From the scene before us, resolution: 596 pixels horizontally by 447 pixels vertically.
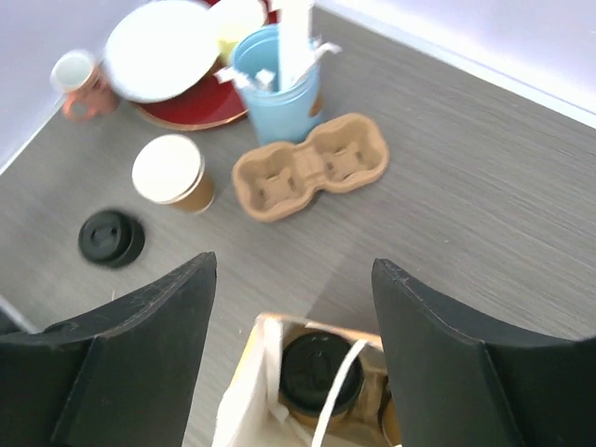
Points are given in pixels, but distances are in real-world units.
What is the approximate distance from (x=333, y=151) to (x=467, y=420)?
1.634 feet

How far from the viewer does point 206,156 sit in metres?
0.587

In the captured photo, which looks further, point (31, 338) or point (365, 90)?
point (365, 90)

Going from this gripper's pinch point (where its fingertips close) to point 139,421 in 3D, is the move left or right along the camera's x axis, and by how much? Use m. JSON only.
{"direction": "left", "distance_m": 0.034}

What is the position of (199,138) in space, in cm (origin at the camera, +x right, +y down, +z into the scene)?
(-16.4, -13.9, 59.8)

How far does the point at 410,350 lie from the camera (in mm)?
102

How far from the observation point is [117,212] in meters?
0.533

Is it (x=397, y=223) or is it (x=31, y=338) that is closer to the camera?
(x=31, y=338)

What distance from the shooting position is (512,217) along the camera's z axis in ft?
1.663

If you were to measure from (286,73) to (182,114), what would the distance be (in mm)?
221

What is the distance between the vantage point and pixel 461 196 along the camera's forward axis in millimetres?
524

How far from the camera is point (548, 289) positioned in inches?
18.71

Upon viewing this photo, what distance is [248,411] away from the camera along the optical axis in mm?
256

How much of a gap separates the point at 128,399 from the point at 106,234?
0.507 m

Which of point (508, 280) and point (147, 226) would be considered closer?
point (508, 280)

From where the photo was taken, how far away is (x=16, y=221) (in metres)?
0.592

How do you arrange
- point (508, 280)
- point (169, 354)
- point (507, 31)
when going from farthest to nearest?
1. point (507, 31)
2. point (508, 280)
3. point (169, 354)

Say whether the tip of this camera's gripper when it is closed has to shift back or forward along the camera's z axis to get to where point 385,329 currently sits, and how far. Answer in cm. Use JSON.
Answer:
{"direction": "back", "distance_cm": 1.9}

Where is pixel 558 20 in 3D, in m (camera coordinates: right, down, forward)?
(0.343, -0.268, 0.478)

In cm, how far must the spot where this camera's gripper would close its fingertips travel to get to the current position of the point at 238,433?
16.5

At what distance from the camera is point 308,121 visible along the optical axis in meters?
0.503

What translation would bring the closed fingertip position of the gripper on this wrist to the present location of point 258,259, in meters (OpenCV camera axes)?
(-0.057, 0.035, 0.380)

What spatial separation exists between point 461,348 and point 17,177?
757 millimetres

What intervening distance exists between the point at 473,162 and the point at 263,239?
331 millimetres

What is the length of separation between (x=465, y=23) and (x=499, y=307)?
1.409ft

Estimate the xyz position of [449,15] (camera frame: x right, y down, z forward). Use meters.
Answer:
(0.234, -0.325, 0.564)

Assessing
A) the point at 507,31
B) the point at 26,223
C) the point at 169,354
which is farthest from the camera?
the point at 26,223
